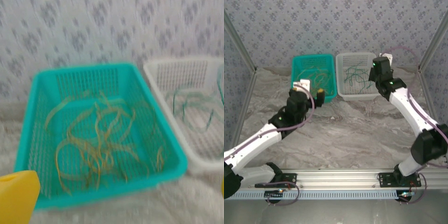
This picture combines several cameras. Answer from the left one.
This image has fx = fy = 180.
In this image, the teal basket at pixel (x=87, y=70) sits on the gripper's left.
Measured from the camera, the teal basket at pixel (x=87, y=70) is forty-nine centimetres away.
